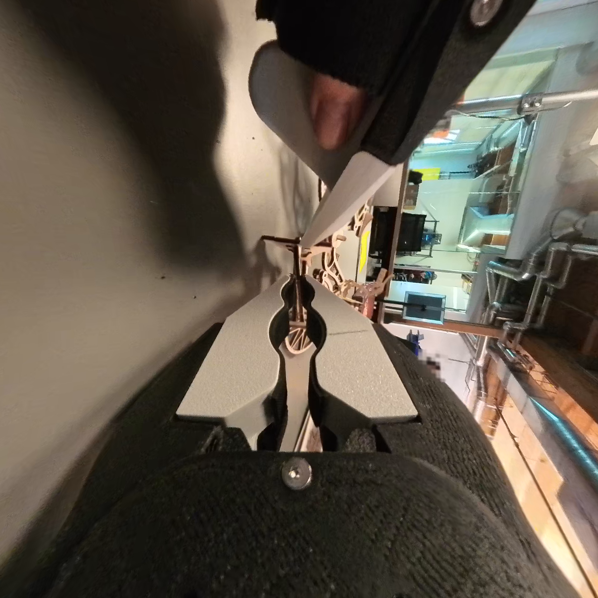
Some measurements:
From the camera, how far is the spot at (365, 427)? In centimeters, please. That's 6.3 centimeters.
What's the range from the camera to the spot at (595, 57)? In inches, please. Maybe 120.0 inches.
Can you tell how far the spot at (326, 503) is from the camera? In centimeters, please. I'd estimate 4.6 centimeters.
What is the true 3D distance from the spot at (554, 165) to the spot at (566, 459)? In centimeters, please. It comes to 385.7 centimeters.
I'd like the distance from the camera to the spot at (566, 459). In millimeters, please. 2529 millimeters, roughly.
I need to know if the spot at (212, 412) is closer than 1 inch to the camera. No
